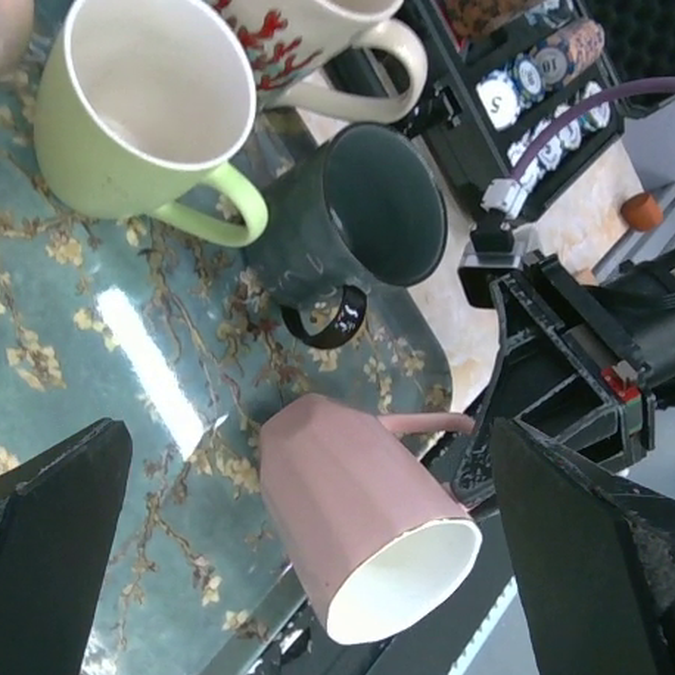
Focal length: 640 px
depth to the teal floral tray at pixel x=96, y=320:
32.9 cm
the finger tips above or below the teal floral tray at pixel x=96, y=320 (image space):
below
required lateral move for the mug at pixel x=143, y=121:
left
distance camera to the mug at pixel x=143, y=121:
32.8 cm
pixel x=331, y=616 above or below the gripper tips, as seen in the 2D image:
below
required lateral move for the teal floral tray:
left
